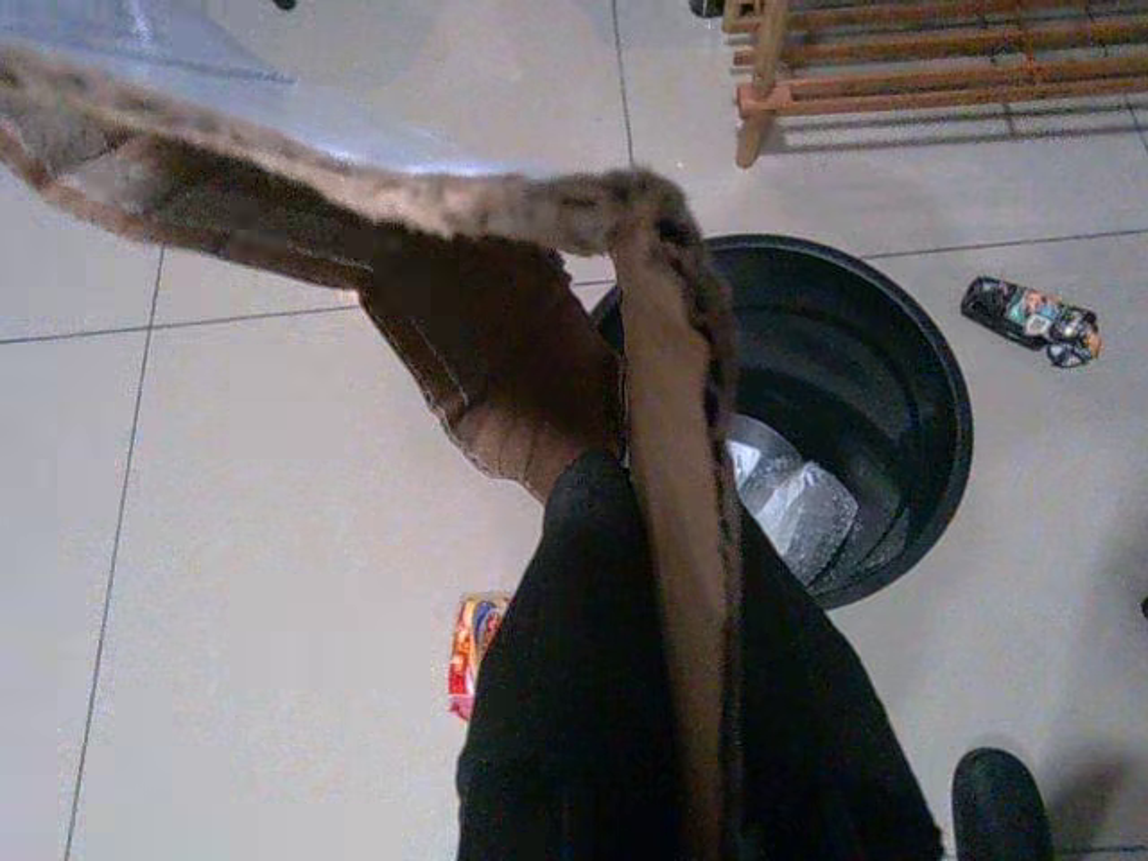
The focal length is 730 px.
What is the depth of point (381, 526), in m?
0.695
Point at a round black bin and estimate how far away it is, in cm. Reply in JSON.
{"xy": [851, 372], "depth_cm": 54.3}
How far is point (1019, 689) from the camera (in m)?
0.604
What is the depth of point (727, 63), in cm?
83.3
